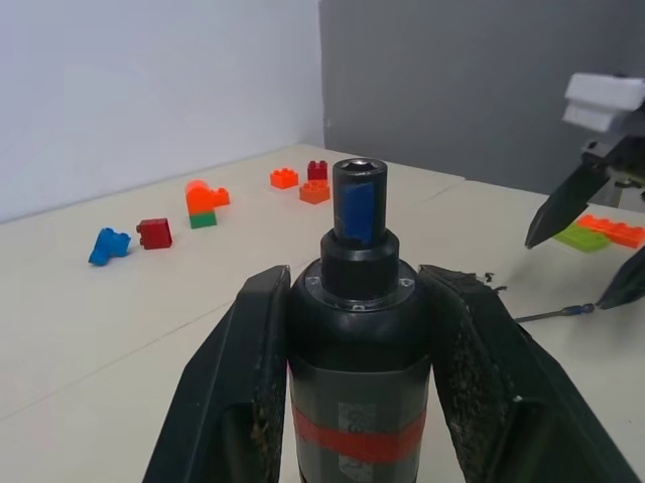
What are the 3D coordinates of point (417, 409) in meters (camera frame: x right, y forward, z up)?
(0.021, 0.088, -0.037)

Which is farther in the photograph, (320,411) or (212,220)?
(212,220)

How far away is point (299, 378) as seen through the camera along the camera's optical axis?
8.6 centimetres

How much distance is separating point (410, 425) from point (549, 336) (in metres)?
0.241

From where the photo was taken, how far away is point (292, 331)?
0.277ft

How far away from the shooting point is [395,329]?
0.256 ft

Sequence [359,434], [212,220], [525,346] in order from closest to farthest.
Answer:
[525,346], [359,434], [212,220]

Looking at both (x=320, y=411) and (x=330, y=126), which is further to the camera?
(x=330, y=126)

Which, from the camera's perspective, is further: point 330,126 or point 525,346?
point 330,126

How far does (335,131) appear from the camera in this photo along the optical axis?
886 mm

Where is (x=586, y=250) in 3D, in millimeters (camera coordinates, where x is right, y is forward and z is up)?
(263, 394, -7)

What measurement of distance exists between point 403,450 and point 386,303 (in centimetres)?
3.6

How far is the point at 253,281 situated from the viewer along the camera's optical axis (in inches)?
3.41

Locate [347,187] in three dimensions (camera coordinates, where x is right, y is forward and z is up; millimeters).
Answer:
(5, 77, 11)

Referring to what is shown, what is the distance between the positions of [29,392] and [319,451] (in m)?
0.259

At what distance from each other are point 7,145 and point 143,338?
0.401 metres

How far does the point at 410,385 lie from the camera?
0.271 feet

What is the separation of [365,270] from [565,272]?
356mm

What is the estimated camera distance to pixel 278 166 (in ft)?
2.399

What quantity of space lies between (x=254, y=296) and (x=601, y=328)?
1.002 feet

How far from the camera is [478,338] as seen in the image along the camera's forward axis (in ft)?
0.215

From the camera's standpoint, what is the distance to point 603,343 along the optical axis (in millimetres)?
273

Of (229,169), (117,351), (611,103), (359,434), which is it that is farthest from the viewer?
(229,169)
